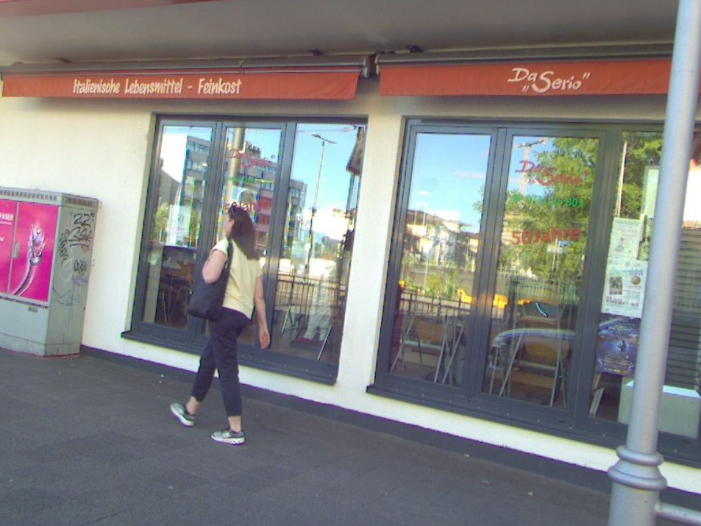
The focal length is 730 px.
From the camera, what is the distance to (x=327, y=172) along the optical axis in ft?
54.4

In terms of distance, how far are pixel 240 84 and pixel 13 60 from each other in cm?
370

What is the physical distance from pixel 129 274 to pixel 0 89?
3232 millimetres

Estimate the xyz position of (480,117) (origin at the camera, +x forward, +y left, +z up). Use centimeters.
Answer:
(611, -109, 117)

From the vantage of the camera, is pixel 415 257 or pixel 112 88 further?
pixel 112 88

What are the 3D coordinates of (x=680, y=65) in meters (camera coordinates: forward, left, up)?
(2.05, -0.92, 0.53)

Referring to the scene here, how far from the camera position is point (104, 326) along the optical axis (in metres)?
8.03

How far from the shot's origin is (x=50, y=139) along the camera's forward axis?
340 inches

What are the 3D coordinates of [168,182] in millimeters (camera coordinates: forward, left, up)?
(8159, 2053, 870)

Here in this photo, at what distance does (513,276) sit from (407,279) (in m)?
1.81

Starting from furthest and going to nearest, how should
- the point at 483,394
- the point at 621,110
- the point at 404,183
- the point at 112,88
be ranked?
the point at 112,88 → the point at 404,183 → the point at 483,394 → the point at 621,110

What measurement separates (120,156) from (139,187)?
482 millimetres

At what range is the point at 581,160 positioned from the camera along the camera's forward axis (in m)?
13.1

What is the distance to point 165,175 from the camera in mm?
8130

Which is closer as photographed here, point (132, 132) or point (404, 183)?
point (404, 183)

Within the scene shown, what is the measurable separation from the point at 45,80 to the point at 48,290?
231 cm

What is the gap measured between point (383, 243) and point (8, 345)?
4.49m

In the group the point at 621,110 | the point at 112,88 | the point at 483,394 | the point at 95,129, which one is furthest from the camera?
the point at 95,129

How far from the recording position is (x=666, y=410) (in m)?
5.44

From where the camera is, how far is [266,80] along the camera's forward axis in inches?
264

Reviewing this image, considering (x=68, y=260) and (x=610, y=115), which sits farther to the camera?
(x=68, y=260)

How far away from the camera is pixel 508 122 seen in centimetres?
606

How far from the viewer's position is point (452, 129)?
628 centimetres
